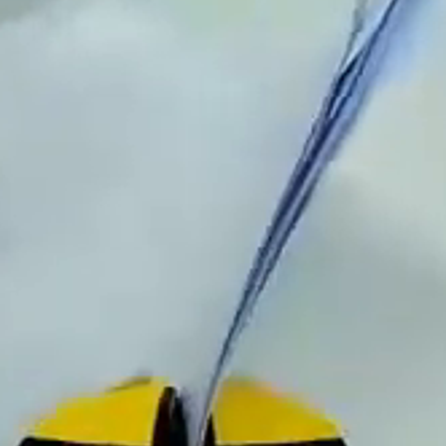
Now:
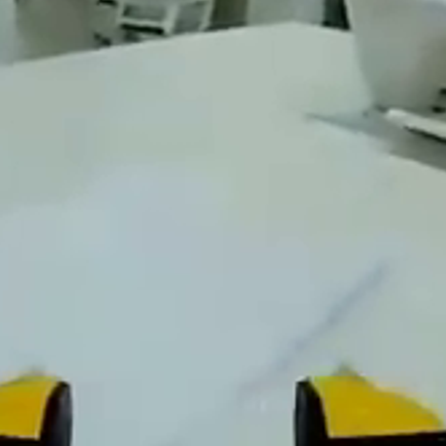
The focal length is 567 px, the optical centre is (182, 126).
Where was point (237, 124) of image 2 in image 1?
[268, 17]
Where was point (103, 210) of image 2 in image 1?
[43, 194]
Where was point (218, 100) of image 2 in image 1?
out of view
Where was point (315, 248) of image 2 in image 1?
[409, 200]
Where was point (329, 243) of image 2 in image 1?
[433, 183]
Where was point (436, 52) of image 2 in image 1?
out of view
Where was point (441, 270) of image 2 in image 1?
out of view
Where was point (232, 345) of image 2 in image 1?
out of view
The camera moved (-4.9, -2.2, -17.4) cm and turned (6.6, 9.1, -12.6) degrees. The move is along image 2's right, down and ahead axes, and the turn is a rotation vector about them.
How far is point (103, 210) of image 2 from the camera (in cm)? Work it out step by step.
Same point in image 1: (43, 194)
Lens distortion: small
Corrected for the turn = (43, 194) rotated by (-6.6, -9.1, 12.6) degrees = (-80, 222)
Parallax in x = -80 − 103 = -183 px
Pixels from centre = -80 − 182 = -262 px
Depth = (focal length × move right − pixels from centre × move ahead) / parallax = (567 × (-4.9) − (-262) × (-17.4)) / (-183) = (-2778.3 − 4558.8) / (-183) = -7337.1 / (-183) = 40.1 cm
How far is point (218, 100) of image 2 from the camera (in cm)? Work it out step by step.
Same point in image 1: out of view, so can't triangulate
Depth by eye ≈ 66.9 cm
